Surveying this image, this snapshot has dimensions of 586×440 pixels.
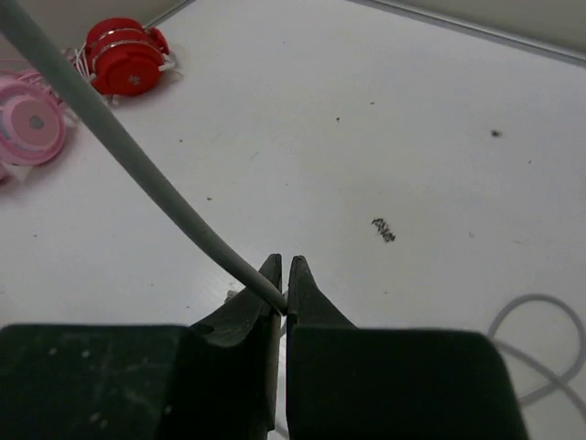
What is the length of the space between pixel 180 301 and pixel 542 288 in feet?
1.03

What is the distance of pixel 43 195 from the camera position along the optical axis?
1.449ft

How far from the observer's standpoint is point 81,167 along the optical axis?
18.02 inches

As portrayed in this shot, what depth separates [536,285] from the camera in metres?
0.29

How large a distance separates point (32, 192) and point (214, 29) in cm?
36.6

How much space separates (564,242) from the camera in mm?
306

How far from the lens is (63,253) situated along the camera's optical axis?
38.8 cm

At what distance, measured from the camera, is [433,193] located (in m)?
0.35

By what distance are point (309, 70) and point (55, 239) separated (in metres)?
0.38

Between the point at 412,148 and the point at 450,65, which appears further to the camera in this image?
the point at 450,65

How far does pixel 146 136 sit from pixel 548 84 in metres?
0.49

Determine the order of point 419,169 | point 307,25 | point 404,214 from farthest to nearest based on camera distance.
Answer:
1. point 307,25
2. point 419,169
3. point 404,214

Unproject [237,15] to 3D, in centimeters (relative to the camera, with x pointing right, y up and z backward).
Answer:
(-10.7, 33.9, -59.8)

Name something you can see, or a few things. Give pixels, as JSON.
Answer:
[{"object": "cable", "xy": [138, 165]}]

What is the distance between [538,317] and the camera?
278mm

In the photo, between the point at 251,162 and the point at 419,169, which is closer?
the point at 419,169

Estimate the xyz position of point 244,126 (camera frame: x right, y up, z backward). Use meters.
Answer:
(-0.070, 0.113, -0.449)

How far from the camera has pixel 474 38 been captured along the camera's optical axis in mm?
470
